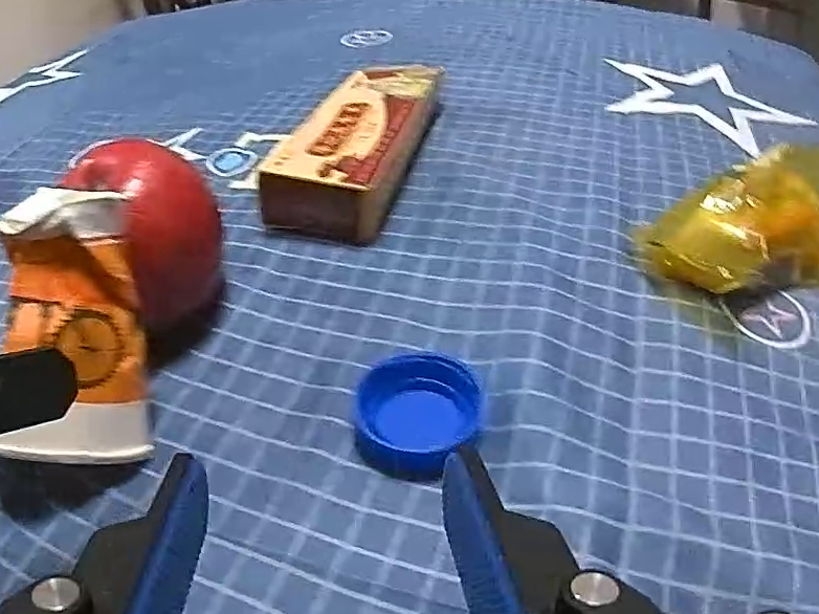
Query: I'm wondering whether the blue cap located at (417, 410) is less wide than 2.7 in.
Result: yep
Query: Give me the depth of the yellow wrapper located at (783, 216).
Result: 19.5 cm
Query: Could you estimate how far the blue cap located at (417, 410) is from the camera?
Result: 19.8 cm
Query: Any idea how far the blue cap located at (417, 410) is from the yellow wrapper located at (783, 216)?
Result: 15.7 cm
